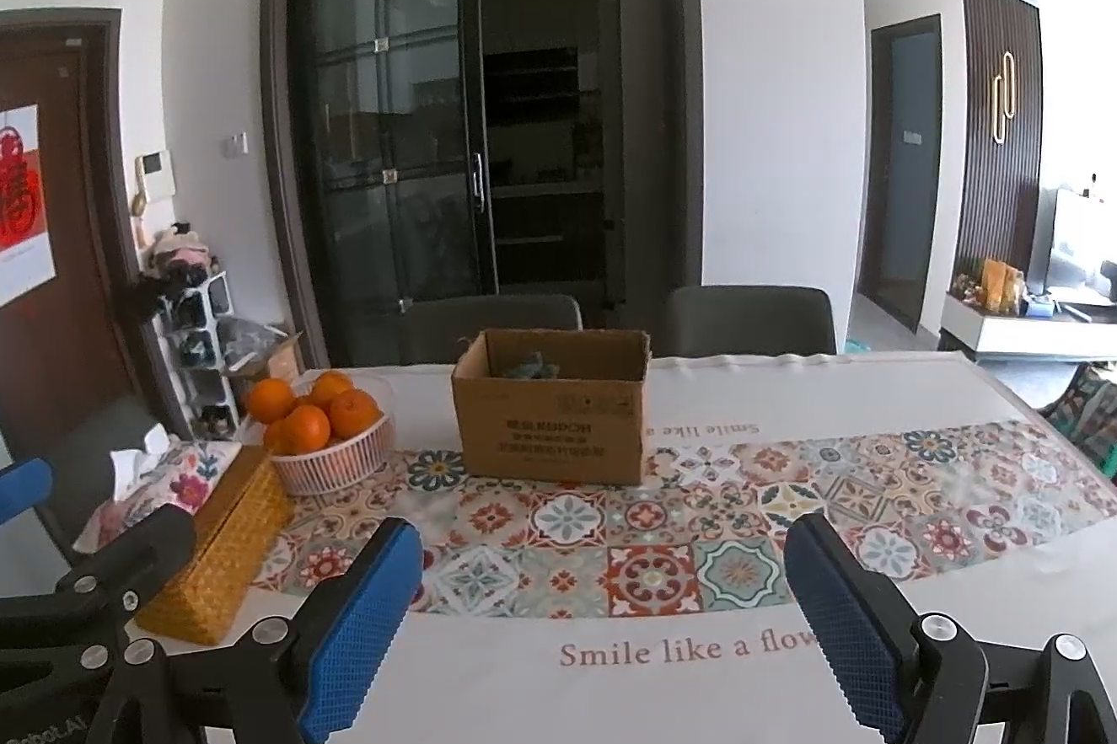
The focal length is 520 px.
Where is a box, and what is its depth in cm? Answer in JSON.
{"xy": [577, 429], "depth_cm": 61.7}
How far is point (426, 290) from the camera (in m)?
1.893
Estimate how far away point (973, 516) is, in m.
0.538
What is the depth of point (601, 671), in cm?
41.2
